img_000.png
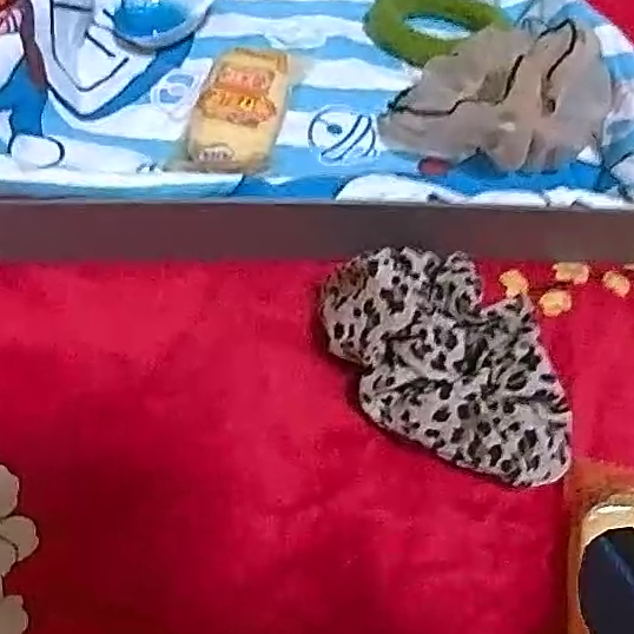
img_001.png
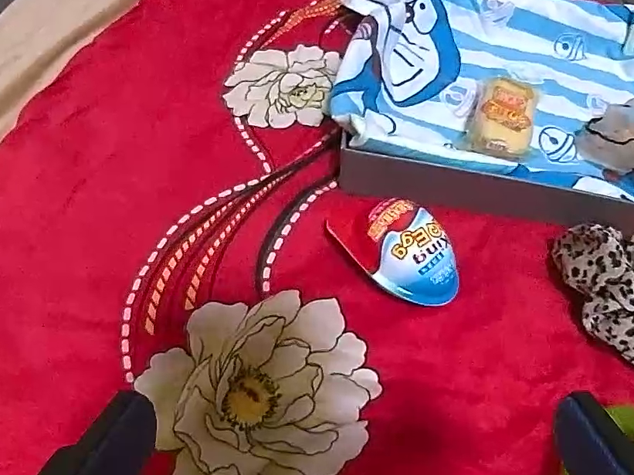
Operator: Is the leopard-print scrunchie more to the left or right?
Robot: right
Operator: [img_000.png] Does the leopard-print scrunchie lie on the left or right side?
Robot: right
